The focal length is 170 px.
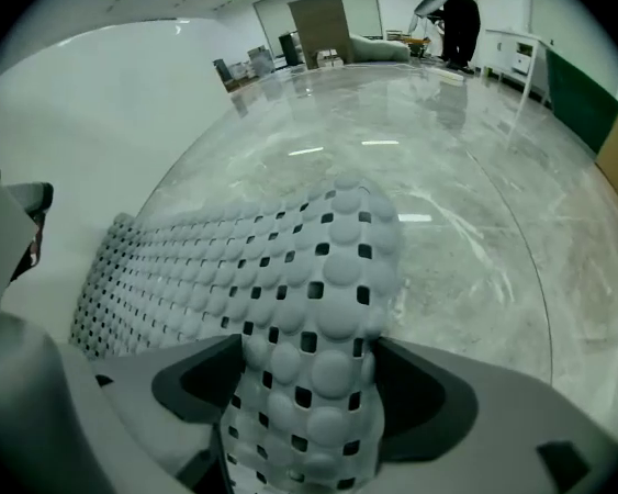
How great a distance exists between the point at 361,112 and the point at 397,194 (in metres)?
0.263

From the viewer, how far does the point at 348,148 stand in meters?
0.214

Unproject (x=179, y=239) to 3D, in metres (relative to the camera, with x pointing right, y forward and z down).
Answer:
(-0.141, 0.153, -0.009)

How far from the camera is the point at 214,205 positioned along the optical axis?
218 mm

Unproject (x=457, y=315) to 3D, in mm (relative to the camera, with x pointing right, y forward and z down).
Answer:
(106, 88, 48)

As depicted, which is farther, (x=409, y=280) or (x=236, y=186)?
(x=236, y=186)

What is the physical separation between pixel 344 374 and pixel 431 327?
0.236ft

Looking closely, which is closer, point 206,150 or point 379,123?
point 379,123

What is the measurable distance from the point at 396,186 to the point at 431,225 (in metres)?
0.058

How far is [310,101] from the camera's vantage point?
403 mm

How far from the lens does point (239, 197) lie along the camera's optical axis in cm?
21.1

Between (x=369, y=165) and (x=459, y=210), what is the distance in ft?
0.371

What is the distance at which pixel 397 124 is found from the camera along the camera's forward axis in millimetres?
233

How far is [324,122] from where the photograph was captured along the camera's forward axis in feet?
0.937

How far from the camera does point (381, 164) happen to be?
18.2 cm

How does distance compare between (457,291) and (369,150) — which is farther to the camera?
(369,150)

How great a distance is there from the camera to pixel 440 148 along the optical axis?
180mm
